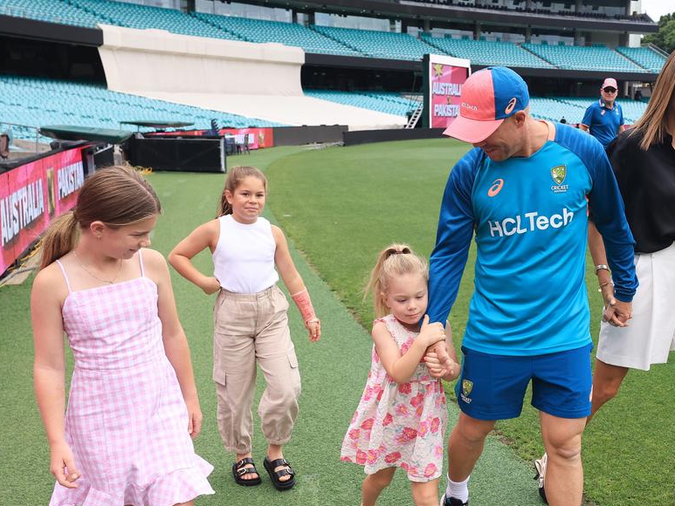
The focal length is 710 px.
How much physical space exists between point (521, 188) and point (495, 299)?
0.46 m

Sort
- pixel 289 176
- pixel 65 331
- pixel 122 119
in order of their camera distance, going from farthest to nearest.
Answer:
pixel 122 119
pixel 289 176
pixel 65 331

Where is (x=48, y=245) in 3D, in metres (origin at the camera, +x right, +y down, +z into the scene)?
(-0.99, -0.03, 2.59)

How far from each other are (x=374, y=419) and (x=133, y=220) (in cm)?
140

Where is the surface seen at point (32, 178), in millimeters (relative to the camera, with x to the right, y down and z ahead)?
(-4351, -1076, 10889)

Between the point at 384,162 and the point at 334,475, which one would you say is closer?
the point at 334,475

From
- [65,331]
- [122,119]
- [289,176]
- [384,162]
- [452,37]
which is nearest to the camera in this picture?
[65,331]

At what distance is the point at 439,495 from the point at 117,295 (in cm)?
225

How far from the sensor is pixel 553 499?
285 centimetres

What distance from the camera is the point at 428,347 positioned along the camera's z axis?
2810mm

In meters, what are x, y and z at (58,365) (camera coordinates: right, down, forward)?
(-0.93, 0.38, 2.54)

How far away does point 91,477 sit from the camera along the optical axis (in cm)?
259

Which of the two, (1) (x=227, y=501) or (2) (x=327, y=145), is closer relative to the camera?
(1) (x=227, y=501)

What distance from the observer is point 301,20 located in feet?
188

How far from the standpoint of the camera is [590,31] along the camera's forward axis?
6741 cm

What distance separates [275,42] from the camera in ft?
166

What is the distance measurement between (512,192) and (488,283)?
39 cm

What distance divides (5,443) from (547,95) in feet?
208

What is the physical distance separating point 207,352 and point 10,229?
4347mm

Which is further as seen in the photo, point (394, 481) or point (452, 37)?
point (452, 37)

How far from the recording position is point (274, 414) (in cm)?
403

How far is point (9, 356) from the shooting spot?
6.52 metres

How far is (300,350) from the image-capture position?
6509 millimetres
